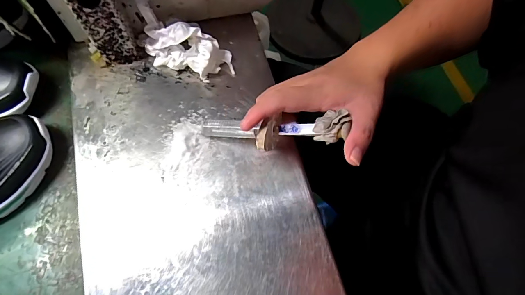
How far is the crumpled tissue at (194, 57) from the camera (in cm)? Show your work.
Edge pixels: (144, 44), (235, 74)
Actual span across the view ≈ 11.3 cm
Span in pixels = √((235 − 144)² + (74 − 44)²) = 96 px
Focal length ≈ 310 px
Depth = focal length × actual span / span in pixels = 310 × 11.3 / 96 = 36.5 cm
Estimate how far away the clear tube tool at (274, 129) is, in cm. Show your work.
Edge pixels: (202, 134), (351, 122)
Actual span across the view ≈ 13.7 cm
Span in pixels = √((351 − 202)² + (134 − 122)²) = 149 px
Depth = focal length × actual span / span in pixels = 310 × 13.7 / 149 = 28.5 cm
